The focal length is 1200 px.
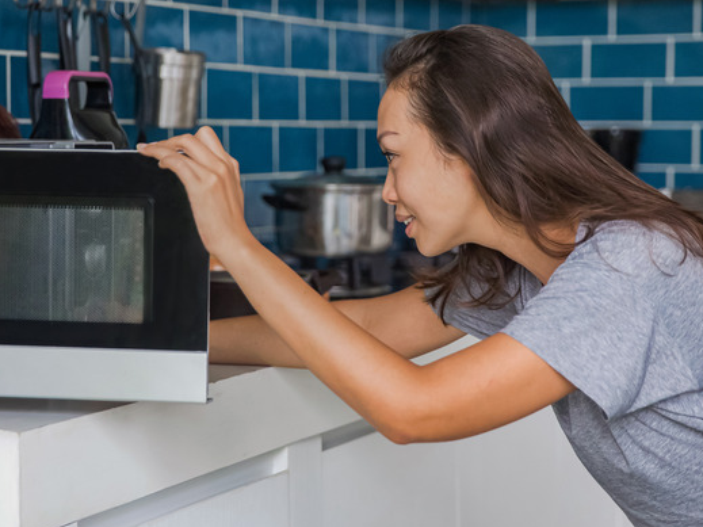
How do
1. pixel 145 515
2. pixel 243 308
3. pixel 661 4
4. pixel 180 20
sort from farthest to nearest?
pixel 661 4
pixel 180 20
pixel 243 308
pixel 145 515

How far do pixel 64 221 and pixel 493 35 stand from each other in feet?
1.54

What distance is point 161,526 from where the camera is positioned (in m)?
1.25

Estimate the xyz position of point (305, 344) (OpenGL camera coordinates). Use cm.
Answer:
(-4, -7, -109)

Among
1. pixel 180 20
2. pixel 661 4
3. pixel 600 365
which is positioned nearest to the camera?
pixel 600 365

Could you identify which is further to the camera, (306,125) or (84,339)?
(306,125)

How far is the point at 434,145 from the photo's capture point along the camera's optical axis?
1199 millimetres

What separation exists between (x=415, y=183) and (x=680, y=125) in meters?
2.06

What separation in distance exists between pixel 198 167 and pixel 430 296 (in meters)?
0.47

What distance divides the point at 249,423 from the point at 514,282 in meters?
0.36

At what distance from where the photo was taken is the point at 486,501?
2461 millimetres

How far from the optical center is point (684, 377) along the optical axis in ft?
3.79

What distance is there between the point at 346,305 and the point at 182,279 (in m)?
0.44

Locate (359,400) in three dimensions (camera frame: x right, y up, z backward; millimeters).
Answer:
(7, -124, -1088)

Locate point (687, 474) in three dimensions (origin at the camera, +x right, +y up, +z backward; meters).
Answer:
(0.35, -0.22, -1.26)

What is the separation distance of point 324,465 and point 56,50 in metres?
0.80

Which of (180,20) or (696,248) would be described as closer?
(696,248)

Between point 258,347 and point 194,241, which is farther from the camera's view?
point 258,347

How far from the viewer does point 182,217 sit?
1.13 metres

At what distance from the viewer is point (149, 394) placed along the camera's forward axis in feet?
3.72

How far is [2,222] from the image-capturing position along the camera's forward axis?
3.79ft

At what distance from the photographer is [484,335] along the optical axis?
1.49m

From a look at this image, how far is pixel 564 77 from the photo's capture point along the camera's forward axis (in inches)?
126
